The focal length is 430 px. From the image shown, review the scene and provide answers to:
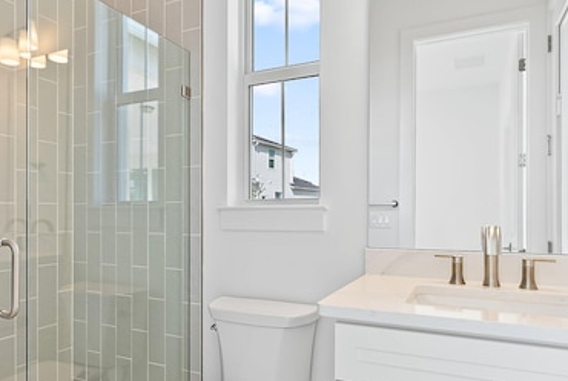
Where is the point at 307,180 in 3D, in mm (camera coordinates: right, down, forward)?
(100, -37, 1801)

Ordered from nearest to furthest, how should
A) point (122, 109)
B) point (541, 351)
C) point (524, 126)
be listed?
point (541, 351), point (524, 126), point (122, 109)

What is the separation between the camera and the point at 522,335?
0.90m

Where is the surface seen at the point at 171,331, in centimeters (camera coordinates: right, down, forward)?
(-51, 64, 189)

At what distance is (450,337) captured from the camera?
981mm

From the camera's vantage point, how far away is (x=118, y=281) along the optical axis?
5.76 feet

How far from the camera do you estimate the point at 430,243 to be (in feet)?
5.01

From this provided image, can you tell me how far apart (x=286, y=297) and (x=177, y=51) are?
3.92ft

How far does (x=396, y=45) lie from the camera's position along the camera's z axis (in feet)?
5.31

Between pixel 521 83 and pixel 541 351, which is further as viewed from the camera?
pixel 521 83

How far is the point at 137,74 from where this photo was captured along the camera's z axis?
182cm

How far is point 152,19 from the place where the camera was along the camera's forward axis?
6.87ft

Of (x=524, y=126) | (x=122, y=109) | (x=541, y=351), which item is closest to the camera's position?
(x=541, y=351)

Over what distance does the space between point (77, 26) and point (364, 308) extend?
1475 mm

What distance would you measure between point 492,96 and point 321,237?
2.58ft

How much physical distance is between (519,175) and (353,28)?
811 mm

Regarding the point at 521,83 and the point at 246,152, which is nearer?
the point at 521,83

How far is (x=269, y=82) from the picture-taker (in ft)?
6.32

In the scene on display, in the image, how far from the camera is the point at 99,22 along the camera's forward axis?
172 centimetres

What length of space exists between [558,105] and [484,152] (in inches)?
10.1

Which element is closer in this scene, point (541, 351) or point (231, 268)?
point (541, 351)

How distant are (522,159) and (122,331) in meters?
1.65

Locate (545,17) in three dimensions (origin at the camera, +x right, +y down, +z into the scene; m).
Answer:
(0.85, -0.56, 1.43)
